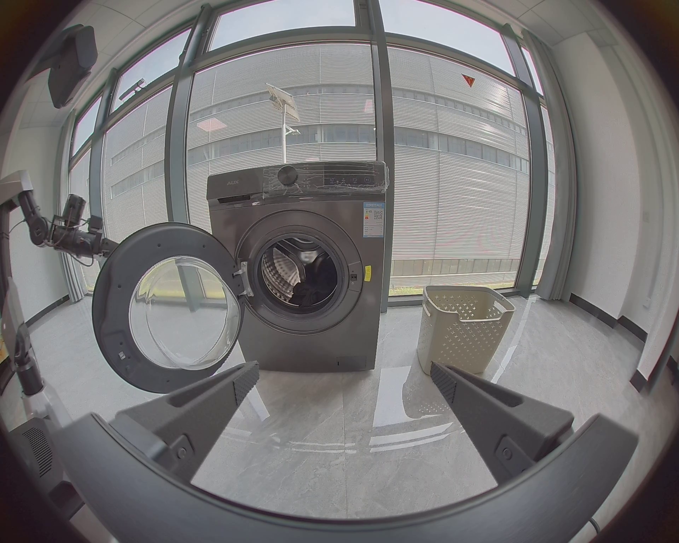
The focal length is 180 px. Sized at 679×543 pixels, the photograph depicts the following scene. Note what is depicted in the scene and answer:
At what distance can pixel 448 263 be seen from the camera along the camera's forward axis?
1277 millimetres

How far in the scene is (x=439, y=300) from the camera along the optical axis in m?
0.823

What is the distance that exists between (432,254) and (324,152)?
1012 mm

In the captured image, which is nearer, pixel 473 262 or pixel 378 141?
pixel 378 141

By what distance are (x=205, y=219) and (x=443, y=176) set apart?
171.3 centimetres

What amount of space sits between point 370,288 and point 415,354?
0.507 metres

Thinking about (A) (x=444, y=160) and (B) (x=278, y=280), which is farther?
(A) (x=444, y=160)

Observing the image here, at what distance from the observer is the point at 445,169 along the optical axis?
1.031 meters

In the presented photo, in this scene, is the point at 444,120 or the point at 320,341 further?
the point at 444,120

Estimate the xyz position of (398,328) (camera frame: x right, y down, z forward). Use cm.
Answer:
(35.8, 35.0, 107.1)

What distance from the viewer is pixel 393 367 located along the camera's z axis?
0.783 meters

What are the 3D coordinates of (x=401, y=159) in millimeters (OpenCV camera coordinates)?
(383, -696, 1006)

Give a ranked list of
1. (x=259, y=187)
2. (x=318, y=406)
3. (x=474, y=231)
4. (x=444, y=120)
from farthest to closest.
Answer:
(x=474, y=231)
(x=444, y=120)
(x=318, y=406)
(x=259, y=187)

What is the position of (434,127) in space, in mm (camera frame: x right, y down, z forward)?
(617, -938, 924)

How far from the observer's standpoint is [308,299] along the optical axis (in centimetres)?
71.5

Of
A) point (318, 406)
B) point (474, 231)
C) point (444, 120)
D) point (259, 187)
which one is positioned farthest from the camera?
point (474, 231)

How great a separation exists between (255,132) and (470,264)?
1.860m

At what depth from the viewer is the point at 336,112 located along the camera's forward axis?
959 millimetres

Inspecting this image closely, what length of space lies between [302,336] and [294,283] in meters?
0.209

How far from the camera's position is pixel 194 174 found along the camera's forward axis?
3.411 ft

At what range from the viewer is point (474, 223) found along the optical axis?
116.7 centimetres

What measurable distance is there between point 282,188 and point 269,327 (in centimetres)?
50.5

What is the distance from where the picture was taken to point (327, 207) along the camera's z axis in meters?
0.534
